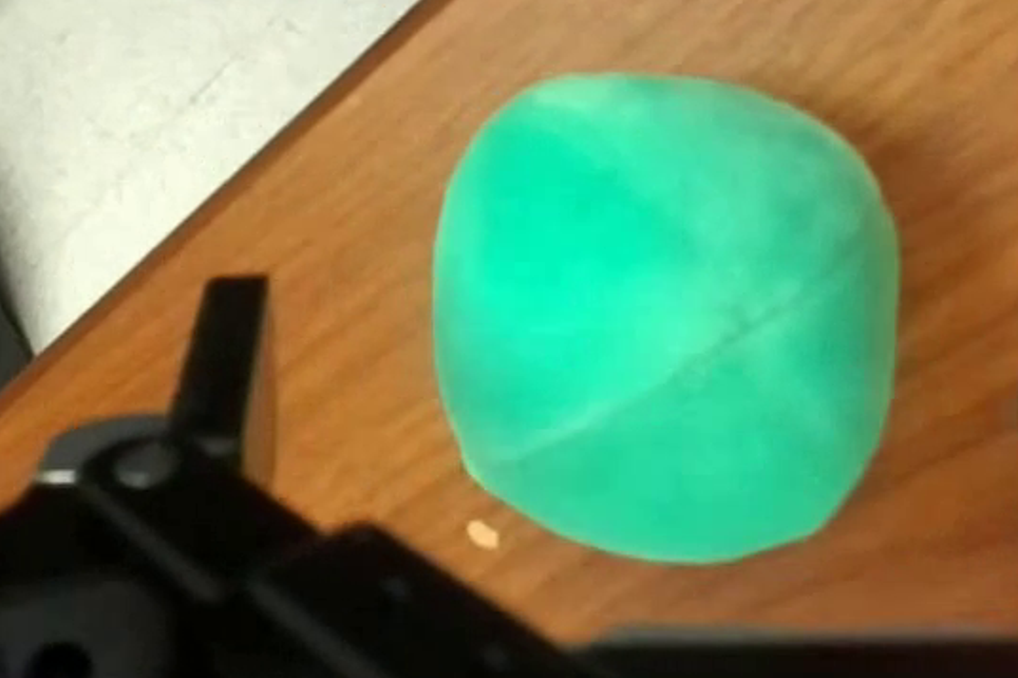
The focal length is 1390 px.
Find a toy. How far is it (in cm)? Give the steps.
Pixel: (665, 325)
Opposite edges: (659, 562), (670, 76)
Apparent span = √((670 - 659)² + (562 - 76)²) = 486 px
Real span ≈ 6.4 cm
Distance from the camera = focal length × real span / apparent span = 1390 × 6.4 / 486 = 18.3 cm
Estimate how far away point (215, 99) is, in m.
1.018
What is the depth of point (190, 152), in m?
1.030
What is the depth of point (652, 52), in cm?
21.4
